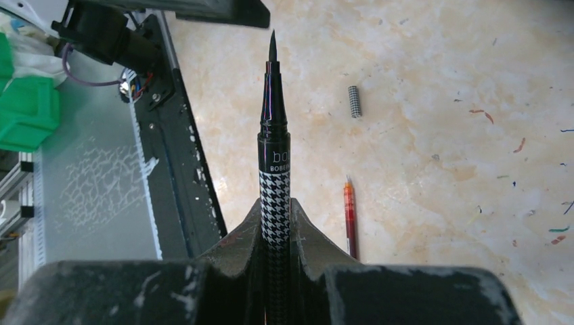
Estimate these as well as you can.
distance the surface at (67,152) to the surface at (86,225) (inches): 7.9
depth of the surface at (527,118) (inches): 9.8
spatial distance the surface at (539,89) to the surface at (535,303) (inches): 6.9
depth to the surface at (535,303) (inches): 8.9
farther from viewpoint the surface at (86,225) vs the surface at (539,89): surface at (86,225)
sensor-to-surface at (348,113) distance (inches): 13.1
distance from camera to the surface at (67,152) (inches): 25.3
the surface at (332,35) depth (from camera) (inches): 14.2
